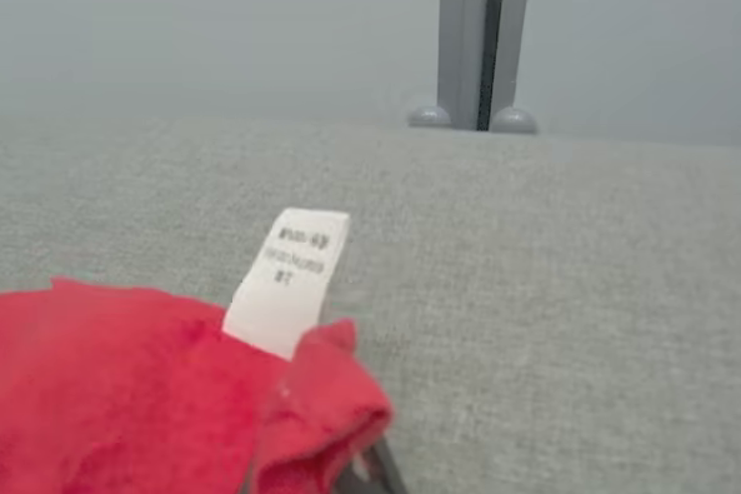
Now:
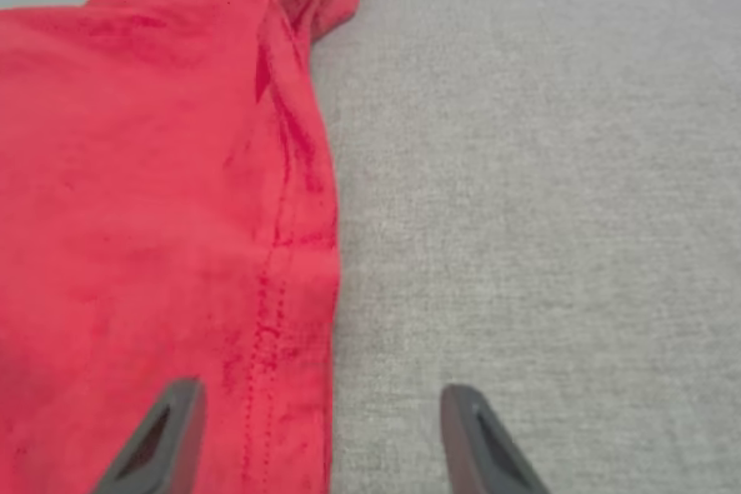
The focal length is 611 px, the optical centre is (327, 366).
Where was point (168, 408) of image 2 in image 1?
moved
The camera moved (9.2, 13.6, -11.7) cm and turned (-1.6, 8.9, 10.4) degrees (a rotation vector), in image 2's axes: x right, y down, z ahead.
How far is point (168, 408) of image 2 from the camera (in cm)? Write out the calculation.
Match in image 1: it moved, so can't triangulate
Depth ~ 9.6 cm
